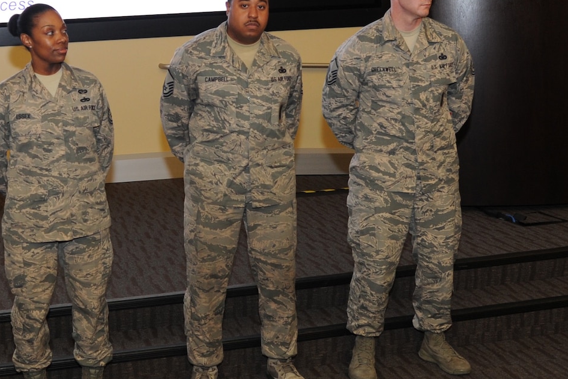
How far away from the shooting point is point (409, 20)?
360 cm

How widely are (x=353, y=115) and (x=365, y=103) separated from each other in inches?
4.2

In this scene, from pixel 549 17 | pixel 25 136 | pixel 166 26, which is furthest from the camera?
pixel 166 26

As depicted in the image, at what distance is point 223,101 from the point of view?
3.45 m

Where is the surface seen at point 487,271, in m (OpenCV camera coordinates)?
(0.96, 0.38, 4.52)

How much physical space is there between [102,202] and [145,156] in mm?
3161

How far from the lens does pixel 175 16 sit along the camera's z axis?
628 centimetres

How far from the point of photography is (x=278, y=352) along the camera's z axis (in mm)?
3705

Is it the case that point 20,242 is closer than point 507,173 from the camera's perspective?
Yes

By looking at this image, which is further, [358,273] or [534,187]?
[534,187]

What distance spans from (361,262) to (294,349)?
16.8 inches

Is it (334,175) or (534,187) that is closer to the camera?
(534,187)

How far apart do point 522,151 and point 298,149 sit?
1839 millimetres

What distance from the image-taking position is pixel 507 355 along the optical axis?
13.3 ft

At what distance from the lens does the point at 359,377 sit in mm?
3794

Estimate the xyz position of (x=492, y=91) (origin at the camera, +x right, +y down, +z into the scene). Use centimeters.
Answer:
(114, -54, 528)

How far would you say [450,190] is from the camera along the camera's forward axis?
3.69m

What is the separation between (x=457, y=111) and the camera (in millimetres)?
3795

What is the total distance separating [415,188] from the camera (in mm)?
3634

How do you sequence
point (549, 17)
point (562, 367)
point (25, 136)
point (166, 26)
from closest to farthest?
point (25, 136) < point (562, 367) < point (549, 17) < point (166, 26)

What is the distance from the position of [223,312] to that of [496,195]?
2200mm

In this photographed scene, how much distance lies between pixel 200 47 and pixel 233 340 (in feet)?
3.99

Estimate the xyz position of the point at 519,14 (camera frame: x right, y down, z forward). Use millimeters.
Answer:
(1289, -960, 5256)
